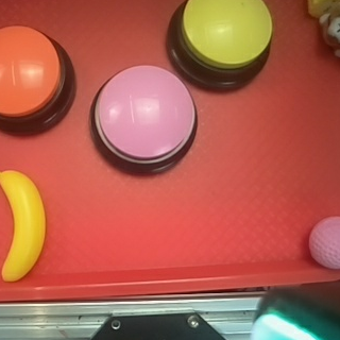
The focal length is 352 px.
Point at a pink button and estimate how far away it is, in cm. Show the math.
Position in the image: (146, 114)
Edges: (144, 65), (144, 171)
Size in pixels = 171 - 65 = 106 px
True size ≈ 8.1 cm
Distance from the camera = focal length × true size / size in pixels = 352 × 8.1 / 106 = 26.9 cm
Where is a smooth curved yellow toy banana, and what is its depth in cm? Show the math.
Position in the image: (24, 225)
Edges: (19, 172), (25, 274)
Size in pixels = √((25 - 19)² + (274 - 172)²) = 102 px
True size ≈ 8.1 cm
Distance from the camera = focal length × true size / size in pixels = 352 × 8.1 / 102 = 28.0 cm
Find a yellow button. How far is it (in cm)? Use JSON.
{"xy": [226, 26], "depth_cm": 26.4}
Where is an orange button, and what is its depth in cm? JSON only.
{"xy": [16, 72], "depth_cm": 26.0}
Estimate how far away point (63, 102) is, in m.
0.280
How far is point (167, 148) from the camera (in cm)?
26.4
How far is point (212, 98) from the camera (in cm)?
29.7
